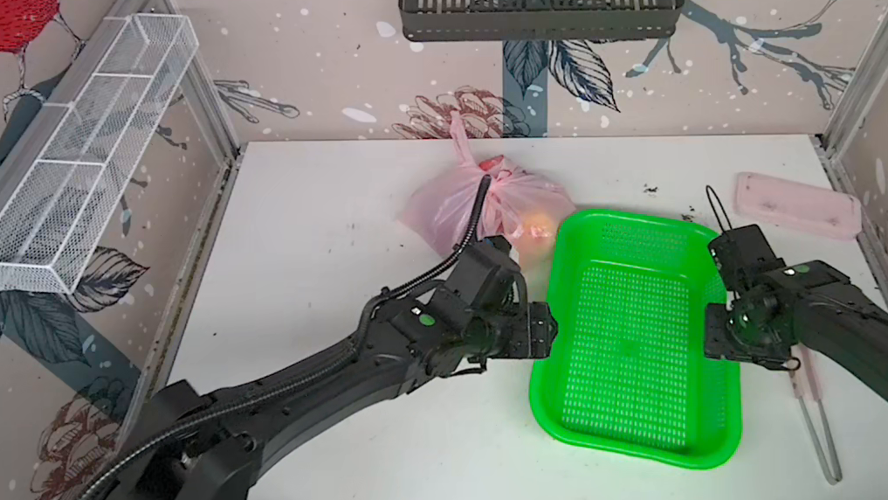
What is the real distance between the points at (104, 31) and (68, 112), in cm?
17.6
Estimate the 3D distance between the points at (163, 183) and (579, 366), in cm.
76.5
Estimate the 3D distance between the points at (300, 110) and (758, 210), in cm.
87.9
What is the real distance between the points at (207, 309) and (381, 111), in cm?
48.1
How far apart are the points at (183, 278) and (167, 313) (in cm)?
7.0
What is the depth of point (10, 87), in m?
0.77
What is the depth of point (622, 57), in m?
1.16
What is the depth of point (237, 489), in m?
0.43
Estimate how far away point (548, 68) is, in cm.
118.0
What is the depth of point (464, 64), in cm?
117.4
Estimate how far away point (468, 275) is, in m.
0.65
